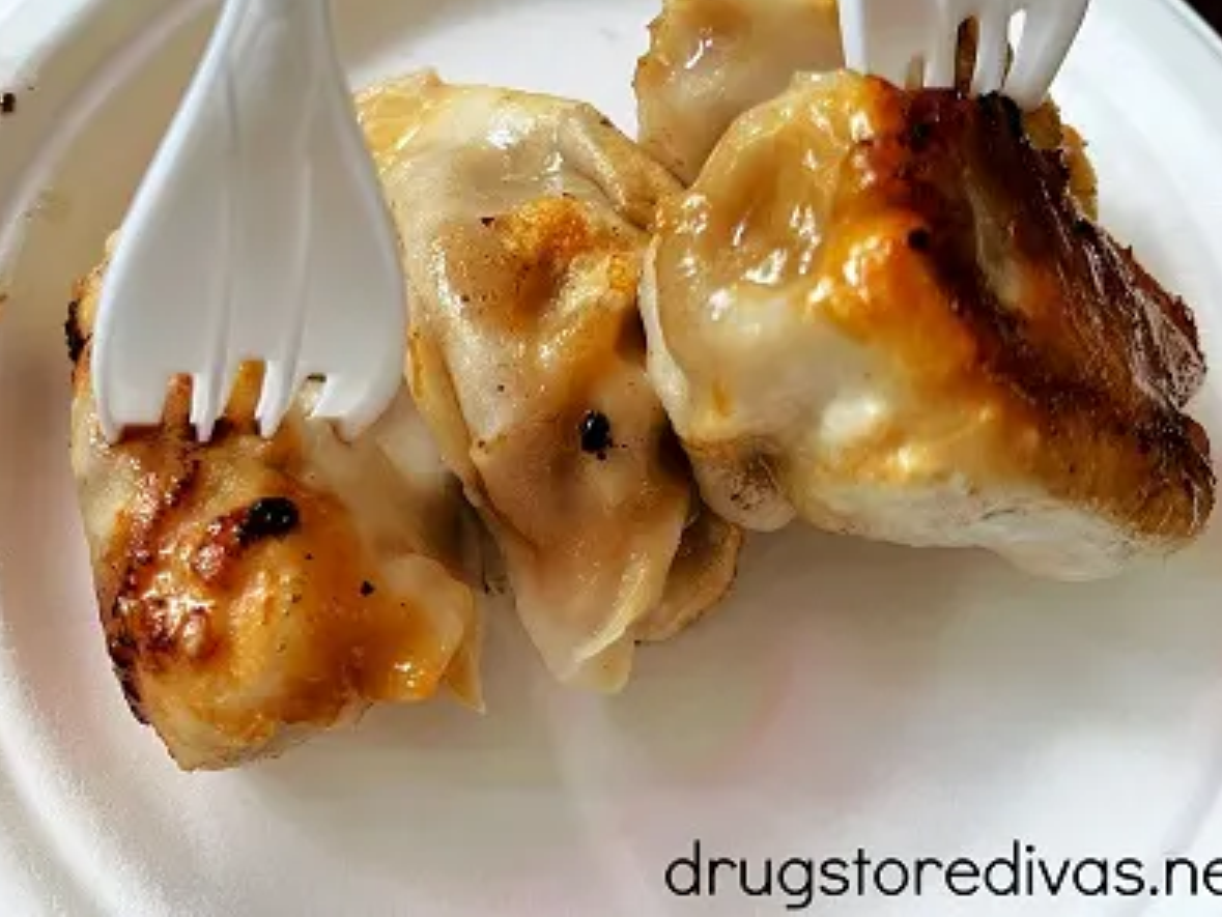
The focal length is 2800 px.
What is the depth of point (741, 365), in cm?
29.8
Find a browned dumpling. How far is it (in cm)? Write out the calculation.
Pixel: (545, 359)
Edges: (464, 91), (626, 676)
Span in the image = sqrt((626 - 464)^2 + (676 - 91)^2) = 607 px
True span: about 7.0 cm
Distance from the camera = focal length * true span / span in the image = 2800 * 7.0 / 607 = 32.3 cm
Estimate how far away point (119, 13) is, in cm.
36.9
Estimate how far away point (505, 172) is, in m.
0.339
